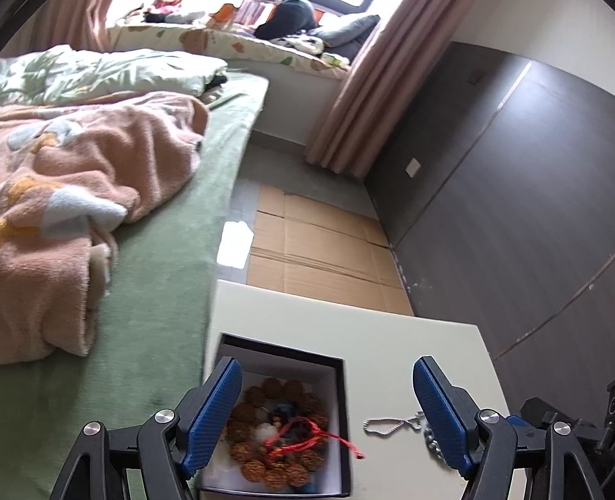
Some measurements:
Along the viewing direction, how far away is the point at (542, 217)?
61.2cm
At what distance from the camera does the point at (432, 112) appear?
125.5cm
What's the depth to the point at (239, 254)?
96.0cm
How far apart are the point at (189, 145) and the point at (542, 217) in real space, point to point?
91.3cm
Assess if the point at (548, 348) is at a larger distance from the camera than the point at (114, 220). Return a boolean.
true
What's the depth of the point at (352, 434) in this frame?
22.1cm
